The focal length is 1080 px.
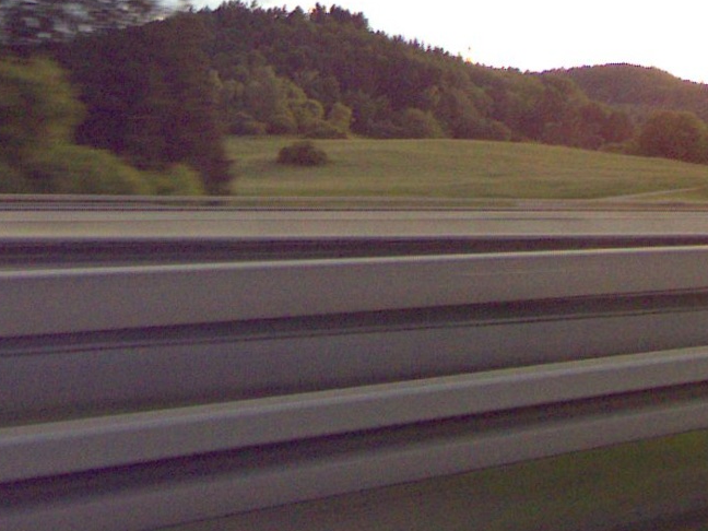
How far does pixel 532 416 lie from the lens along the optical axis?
440 cm

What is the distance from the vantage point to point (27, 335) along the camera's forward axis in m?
3.05

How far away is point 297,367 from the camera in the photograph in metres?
9.02

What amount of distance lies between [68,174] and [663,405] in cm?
5615

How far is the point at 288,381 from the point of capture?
27.3 ft

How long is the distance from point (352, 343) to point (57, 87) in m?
53.7

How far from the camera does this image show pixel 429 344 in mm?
10775

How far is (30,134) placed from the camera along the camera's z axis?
56.9m

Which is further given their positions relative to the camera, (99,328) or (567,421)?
(567,421)

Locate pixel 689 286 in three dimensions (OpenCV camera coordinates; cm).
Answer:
(146, 8, 539)

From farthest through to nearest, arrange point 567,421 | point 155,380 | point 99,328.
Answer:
1. point 155,380
2. point 567,421
3. point 99,328

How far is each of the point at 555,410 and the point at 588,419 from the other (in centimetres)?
12

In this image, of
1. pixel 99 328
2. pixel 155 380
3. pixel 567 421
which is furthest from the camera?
pixel 155 380

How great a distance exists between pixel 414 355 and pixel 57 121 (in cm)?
5157

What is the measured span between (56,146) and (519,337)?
5057cm

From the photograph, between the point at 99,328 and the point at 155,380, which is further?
the point at 155,380

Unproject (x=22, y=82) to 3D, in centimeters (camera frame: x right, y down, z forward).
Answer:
(-1795, -954, 5634)

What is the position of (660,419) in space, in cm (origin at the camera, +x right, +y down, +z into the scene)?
(119, 58, 485)

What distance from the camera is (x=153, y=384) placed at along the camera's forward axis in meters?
7.95

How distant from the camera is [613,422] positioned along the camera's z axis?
465cm

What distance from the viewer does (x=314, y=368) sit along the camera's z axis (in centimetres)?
904

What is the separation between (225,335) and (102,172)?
58.1 meters
